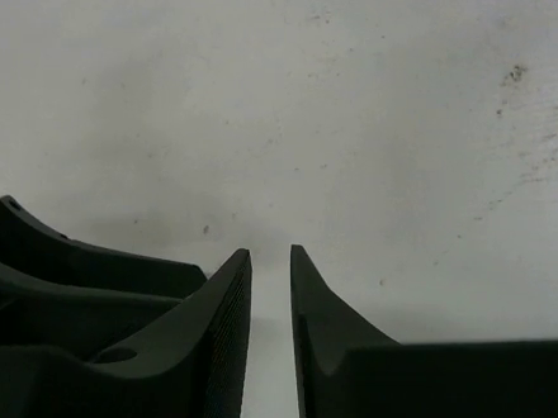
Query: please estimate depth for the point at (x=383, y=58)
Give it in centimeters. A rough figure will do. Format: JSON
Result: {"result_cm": 26}
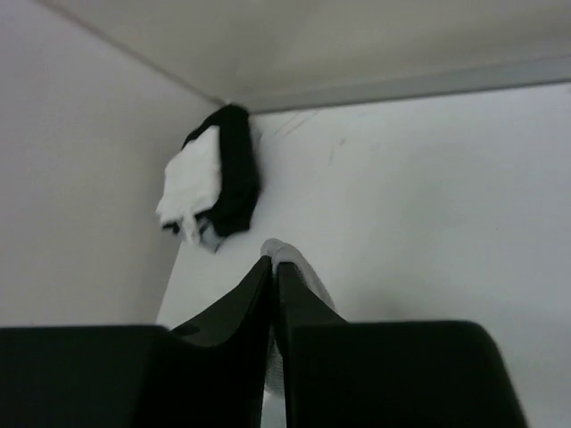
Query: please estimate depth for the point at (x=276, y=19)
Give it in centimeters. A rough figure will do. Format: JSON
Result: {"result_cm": 34}
